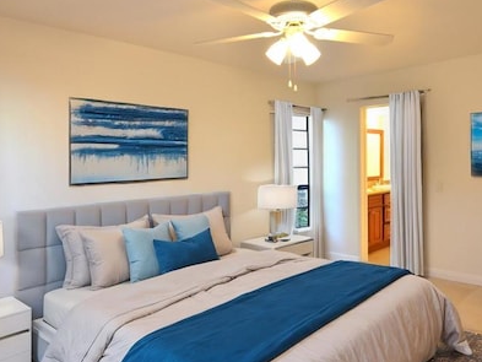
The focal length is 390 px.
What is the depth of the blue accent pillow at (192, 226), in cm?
347.7
